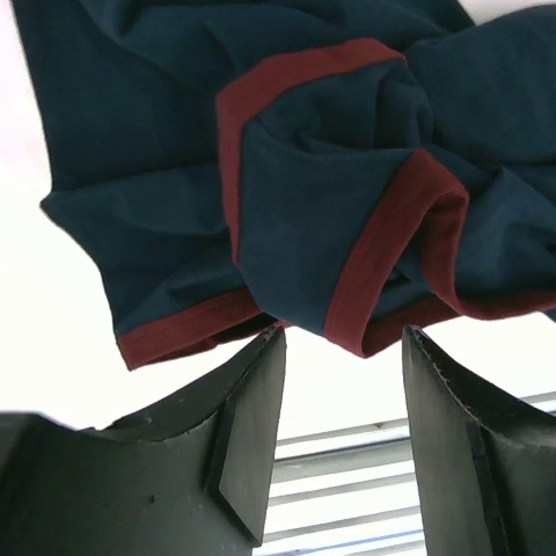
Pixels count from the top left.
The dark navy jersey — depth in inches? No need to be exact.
5 inches
